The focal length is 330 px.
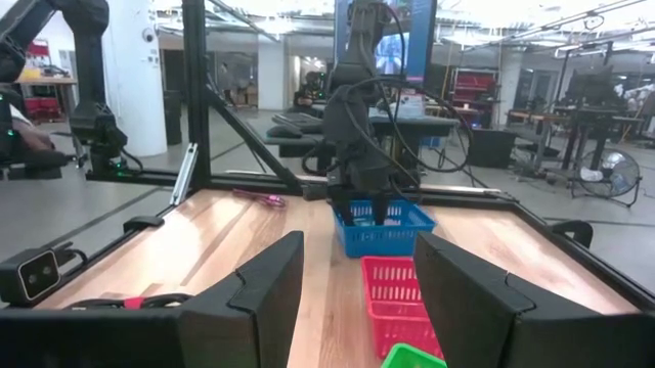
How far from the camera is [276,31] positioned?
381.7 centimetres

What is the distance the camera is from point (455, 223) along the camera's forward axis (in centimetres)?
67.5

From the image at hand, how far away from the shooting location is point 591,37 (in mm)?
3777

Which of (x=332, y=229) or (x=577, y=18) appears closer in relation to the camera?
(x=332, y=229)

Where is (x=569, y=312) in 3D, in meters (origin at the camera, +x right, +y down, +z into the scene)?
(0.042, 0.022, 0.057)

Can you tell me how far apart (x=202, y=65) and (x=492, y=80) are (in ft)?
13.393

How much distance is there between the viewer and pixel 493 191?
2.751ft

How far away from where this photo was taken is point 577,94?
12.151 feet

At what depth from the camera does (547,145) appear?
3.861 metres

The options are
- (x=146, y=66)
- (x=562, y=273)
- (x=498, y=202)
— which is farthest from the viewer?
(x=146, y=66)

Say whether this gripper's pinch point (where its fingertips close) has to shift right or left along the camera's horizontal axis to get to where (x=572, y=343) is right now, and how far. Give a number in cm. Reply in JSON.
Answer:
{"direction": "right", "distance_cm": 2.4}

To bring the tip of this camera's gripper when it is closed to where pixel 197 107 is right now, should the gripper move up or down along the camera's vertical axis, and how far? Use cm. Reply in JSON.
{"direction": "up", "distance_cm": 18.9}

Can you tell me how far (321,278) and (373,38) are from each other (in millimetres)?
387

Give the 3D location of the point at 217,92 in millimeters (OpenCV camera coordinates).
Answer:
(-247, -209, 739)

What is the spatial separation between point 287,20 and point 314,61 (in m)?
0.544

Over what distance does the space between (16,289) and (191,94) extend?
1.568 ft

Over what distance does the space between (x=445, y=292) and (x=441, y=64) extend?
14.706ft

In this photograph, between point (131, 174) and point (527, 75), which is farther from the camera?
point (527, 75)

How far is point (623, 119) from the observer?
3.547 meters

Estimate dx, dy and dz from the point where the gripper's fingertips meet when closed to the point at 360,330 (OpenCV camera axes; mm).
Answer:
(25, 140, 252)

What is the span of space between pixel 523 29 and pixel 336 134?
451.4 cm

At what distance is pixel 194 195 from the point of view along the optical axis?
730 mm

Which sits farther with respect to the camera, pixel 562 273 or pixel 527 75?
pixel 527 75

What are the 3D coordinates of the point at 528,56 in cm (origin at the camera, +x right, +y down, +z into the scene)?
(238.4, -154.0, 391.6)

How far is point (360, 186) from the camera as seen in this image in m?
0.488

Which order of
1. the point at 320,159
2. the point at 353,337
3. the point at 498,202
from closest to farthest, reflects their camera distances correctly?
the point at 353,337 → the point at 498,202 → the point at 320,159

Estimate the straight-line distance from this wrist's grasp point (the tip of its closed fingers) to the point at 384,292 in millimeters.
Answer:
314
